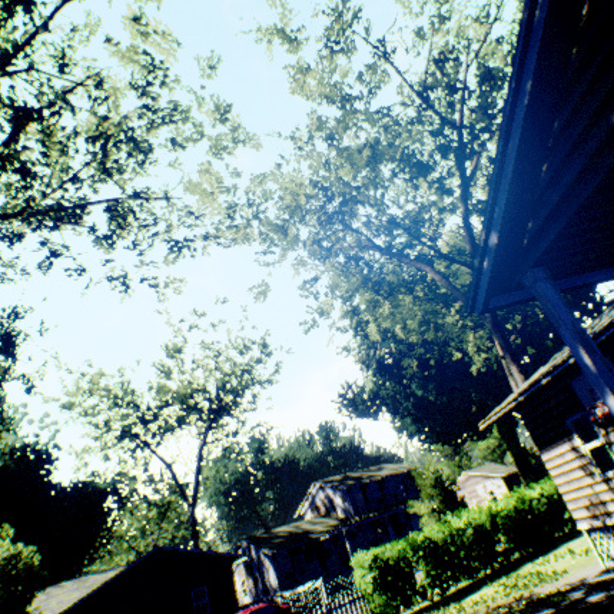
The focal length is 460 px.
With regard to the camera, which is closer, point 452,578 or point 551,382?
point 551,382

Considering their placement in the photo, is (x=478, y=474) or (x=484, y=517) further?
(x=478, y=474)

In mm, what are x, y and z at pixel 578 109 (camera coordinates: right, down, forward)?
(2643, -1925, 4153)

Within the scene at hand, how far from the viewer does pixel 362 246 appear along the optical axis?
80.3 feet

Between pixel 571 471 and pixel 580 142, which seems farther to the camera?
pixel 571 471

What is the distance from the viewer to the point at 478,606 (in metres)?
14.4

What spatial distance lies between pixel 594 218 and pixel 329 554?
160 ft

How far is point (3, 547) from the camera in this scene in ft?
79.5

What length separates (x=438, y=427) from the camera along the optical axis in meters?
44.6

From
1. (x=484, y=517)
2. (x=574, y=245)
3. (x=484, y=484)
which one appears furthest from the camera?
(x=484, y=484)

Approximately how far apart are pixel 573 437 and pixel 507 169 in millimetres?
11079

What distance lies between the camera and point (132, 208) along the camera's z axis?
1425 centimetres

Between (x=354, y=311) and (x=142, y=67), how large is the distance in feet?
53.8

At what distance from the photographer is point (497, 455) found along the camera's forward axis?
67.3m

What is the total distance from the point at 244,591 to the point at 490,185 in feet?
178

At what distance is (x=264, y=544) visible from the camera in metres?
45.9

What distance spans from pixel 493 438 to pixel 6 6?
7173 cm

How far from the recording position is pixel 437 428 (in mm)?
43772

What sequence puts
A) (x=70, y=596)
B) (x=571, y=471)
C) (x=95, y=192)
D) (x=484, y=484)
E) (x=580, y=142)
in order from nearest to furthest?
1. (x=580, y=142)
2. (x=571, y=471)
3. (x=95, y=192)
4. (x=70, y=596)
5. (x=484, y=484)

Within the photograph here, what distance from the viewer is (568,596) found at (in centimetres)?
1129

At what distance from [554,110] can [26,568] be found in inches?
1198

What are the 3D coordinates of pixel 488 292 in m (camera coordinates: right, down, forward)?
(2.27, -0.21, 5.61)

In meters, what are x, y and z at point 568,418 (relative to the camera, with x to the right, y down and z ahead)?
(7.33, 3.03, 12.86)
